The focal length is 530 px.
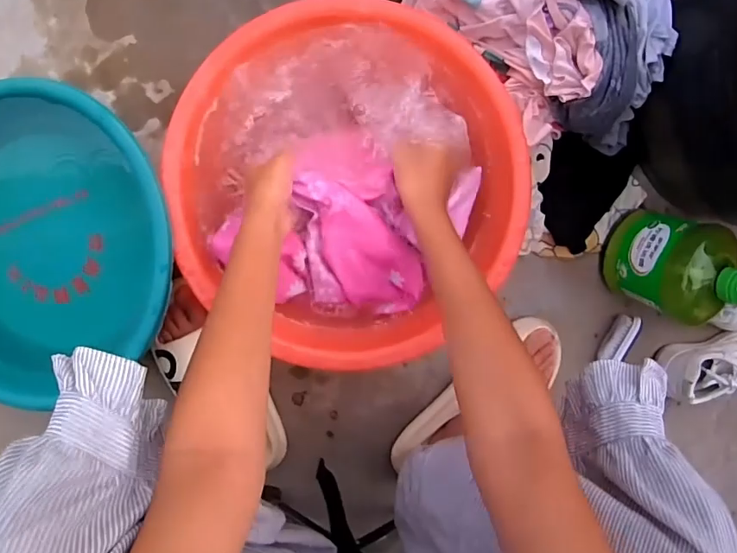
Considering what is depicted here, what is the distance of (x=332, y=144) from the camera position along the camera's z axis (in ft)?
1.687

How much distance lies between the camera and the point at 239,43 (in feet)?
1.510

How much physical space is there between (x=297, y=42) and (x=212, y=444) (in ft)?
1.277

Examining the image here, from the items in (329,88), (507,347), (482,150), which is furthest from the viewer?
(482,150)

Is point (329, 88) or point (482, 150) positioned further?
point (482, 150)

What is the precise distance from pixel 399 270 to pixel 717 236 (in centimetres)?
38.1

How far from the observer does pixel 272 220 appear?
0.456 m

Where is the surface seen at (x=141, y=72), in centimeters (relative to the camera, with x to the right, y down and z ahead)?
(-26.5, -24.5, 55.9)

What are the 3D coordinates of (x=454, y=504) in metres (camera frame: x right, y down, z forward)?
(0.079, 0.191, 0.417)

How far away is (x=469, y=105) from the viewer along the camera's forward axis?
0.521 meters

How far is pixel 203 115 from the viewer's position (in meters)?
0.484

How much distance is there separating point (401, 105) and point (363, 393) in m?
0.357

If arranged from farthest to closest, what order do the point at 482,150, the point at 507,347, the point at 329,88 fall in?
the point at 482,150 > the point at 329,88 > the point at 507,347

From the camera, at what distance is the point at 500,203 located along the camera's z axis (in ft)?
1.777

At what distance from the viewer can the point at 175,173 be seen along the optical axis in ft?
1.553

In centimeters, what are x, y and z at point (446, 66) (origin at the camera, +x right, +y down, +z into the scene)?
(8.6, -20.8, 50.6)

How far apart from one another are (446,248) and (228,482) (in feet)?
0.811

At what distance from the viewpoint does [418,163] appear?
49.0cm

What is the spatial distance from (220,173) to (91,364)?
25.5 centimetres

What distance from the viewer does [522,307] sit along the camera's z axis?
2.305ft

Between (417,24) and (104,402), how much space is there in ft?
1.414
